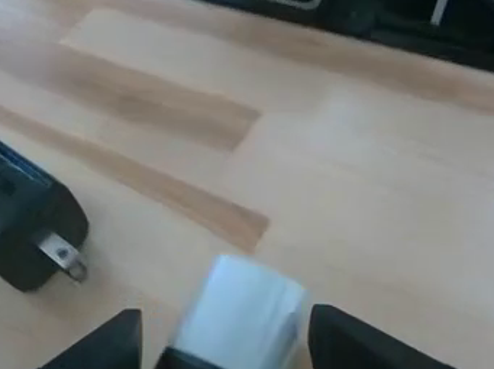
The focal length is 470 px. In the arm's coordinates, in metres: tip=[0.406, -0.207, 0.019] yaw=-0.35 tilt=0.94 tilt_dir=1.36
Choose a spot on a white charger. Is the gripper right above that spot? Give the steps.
White charger: pixel (228, 336)
Spot straight below the gripper: (231, 323)
Offset right in the picture ≈ -0.001 m
Offset up in the picture ≈ -0.004 m
Picture right, in the arm's axes = (cos(yaw), sin(yaw)) = (cos(-0.35), sin(-0.35)) = (0.939, -0.343)
Picture up, in the arm's axes = (-sin(yaw), cos(yaw)) = (0.343, 0.939)
Move = offset right · picture right + offset up · picture up = -0.001 · (0.939, -0.343) + (-0.004) · (0.343, 0.939) = (-0.002, -0.003) m
Goal = tip + move = (0.406, -0.207) + (-0.002, -0.003) = (0.404, -0.210) m
Distance to move = √((-0.002)² + (-0.003)²) = 0.004 m
Lined up (within 0.02 m)? 0.004 < 0.02, so yes
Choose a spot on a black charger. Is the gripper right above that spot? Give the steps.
Black charger: pixel (5, 226)
Spot straight below the gripper: (231, 323)
Offset right in the picture ≈ -0.062 m
Offset up in the picture ≈ 0.032 m
Picture right, in the arm's axes = (cos(yaw), sin(yaw)) = (cos(-0.35), sin(-0.35)) = (0.939, -0.343)
Picture up, in the arm's axes = (-sin(yaw), cos(yaw)) = (0.343, 0.939)
Move = offset right · picture right + offset up · picture up = -0.062 · (0.939, -0.343) + 0.032 · (0.343, 0.939) = (-0.047, 0.051) m
Goal = tip + move = (0.406, -0.207) + (-0.047, 0.051) = (0.359, -0.156) m
Distance to move = √((-0.047)² + 0.051²) = 0.069 m
Lined up (within 0.02 m)? 0.069 ≥ 0.02, so no
